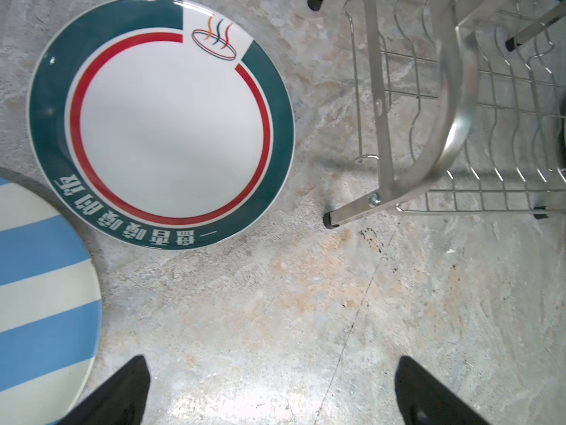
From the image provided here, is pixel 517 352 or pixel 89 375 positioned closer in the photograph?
pixel 89 375

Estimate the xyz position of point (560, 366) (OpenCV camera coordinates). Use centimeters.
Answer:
(34.2, 17.7, 32.7)

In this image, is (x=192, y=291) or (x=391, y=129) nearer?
(x=192, y=291)

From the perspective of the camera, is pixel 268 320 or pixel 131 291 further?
pixel 268 320

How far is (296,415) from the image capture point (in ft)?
0.724

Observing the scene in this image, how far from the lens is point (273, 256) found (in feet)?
0.774

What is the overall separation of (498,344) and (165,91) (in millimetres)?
432

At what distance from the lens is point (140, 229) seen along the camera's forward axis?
0.620 ft

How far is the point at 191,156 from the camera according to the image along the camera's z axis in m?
0.221

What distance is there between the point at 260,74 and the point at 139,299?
0.688ft

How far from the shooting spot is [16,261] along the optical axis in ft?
0.569

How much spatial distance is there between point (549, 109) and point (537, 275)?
0.232 meters

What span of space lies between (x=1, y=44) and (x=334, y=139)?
0.950ft

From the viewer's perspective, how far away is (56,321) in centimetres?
17.5

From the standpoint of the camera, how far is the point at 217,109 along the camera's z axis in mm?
233

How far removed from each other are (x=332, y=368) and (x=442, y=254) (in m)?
0.172

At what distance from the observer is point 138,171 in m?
0.205

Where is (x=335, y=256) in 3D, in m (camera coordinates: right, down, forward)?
(0.051, 0.041, 0.255)

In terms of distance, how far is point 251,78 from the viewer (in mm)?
241

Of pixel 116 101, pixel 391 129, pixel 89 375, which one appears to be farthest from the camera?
pixel 391 129

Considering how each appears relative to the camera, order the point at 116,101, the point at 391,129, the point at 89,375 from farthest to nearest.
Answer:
the point at 391,129, the point at 116,101, the point at 89,375

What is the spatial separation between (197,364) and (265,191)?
14.4 cm

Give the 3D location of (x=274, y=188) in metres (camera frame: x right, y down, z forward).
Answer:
(-0.008, -0.019, 0.222)
